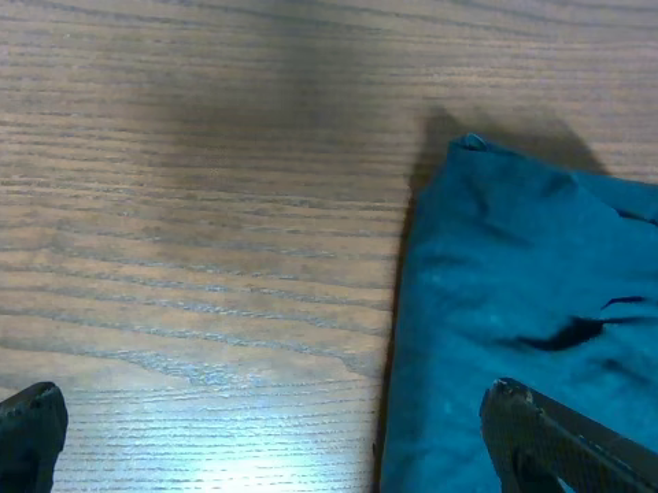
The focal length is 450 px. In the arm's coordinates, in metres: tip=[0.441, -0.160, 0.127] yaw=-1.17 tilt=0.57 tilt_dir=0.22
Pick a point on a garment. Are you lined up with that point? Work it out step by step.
Garment: pixel (555, 280)
Where the gripper would land: (242, 340)
Gap right in the picture ≈ 0.141 m
Gap up in the picture ≈ 0.031 m
Picture right, in the arm's axes = (cos(yaw), sin(yaw)) = (cos(-1.17), sin(-1.17)) = (0.390, -0.921)
Picture up, in the arm's axes = (-sin(yaw), cos(yaw)) = (0.921, 0.390)
Move = gap right × picture right + gap up × picture up = 0.141 × (0.390, -0.921) + 0.031 × (0.921, 0.390) = (0.084, -0.118) m
Target = tip + move = (0.441, -0.160) + (0.084, -0.118) = (0.525, -0.278) m
Distance to move = √(0.084² + (-0.118)²) = 0.145 m
Lined up (within 0.02 m)? 0.145 ≥ 0.02, so no
